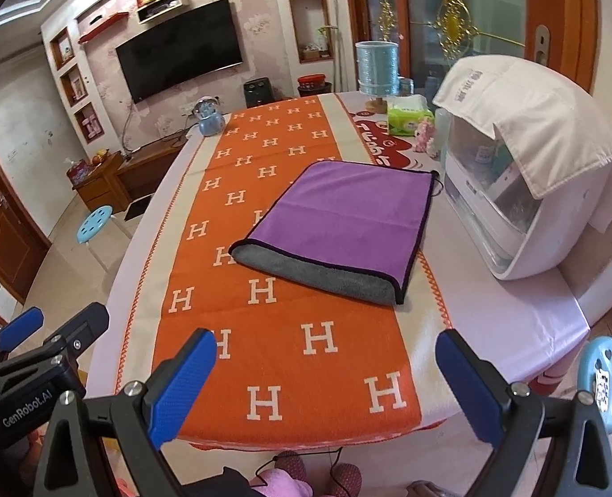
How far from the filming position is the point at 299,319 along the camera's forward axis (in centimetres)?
37.2

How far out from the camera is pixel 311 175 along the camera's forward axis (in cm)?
60.1

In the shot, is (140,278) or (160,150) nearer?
(140,278)

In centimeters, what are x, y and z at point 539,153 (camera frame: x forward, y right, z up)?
(18.2, 22.6, 9.5)

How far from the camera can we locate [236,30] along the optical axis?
164.7cm

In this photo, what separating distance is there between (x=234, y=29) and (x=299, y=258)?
2201 millimetres

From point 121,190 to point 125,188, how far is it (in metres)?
0.061

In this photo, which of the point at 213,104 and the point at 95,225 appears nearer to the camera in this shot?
the point at 213,104

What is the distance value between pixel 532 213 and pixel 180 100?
263.9cm

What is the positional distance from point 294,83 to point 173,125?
1.203m

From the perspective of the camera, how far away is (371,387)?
291 mm

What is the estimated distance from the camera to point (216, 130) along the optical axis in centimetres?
91.9

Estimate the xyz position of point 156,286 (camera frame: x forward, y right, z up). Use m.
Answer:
(0.463, -0.288, -0.071)

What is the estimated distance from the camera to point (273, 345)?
0.352 m

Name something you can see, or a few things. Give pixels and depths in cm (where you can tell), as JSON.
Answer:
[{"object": "blue water jug", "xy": [376, 67]}, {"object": "white cloth", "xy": [535, 160], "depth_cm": 18.7}, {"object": "tissue pack", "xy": [408, 118], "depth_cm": 64.6}, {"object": "blue globe", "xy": [209, 118], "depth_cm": 88.3}]

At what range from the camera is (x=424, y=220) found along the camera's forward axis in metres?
0.453

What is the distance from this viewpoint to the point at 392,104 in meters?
0.681

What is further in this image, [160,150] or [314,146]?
[160,150]
